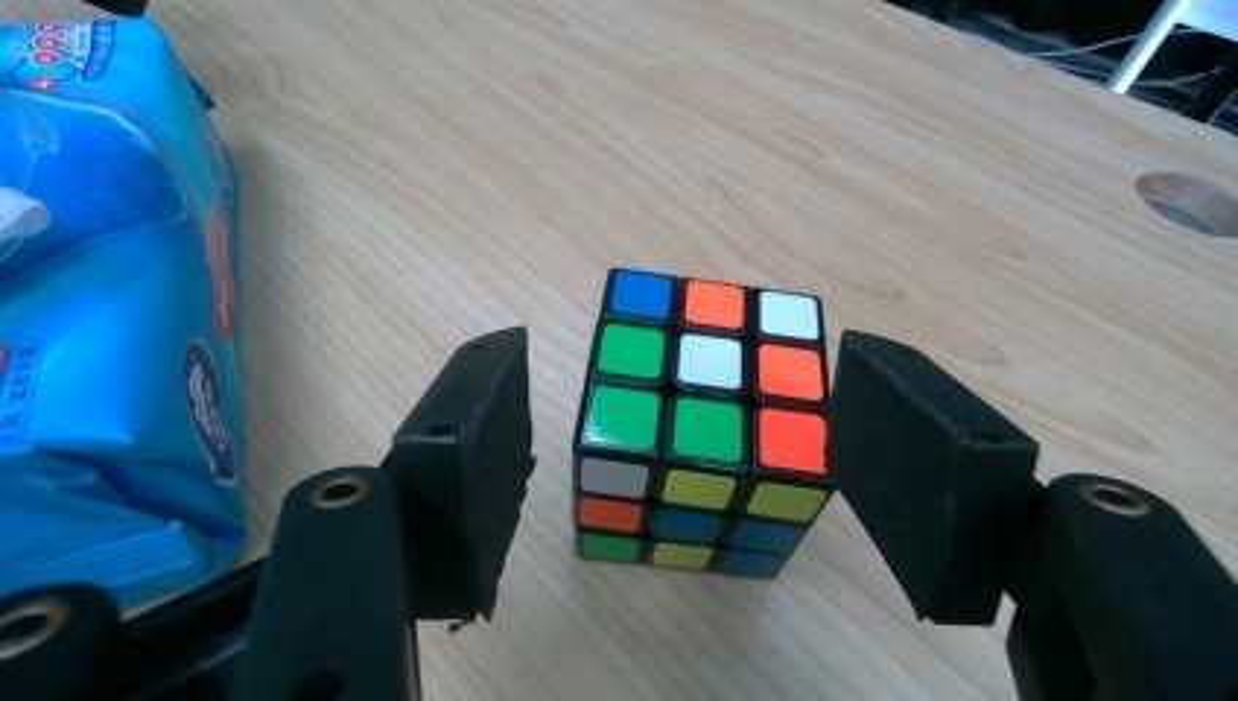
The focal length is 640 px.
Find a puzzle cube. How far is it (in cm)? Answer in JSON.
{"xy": [708, 419], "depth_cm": 13.6}
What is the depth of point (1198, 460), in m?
0.20
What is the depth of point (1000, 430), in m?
0.07
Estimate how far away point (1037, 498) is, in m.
0.07
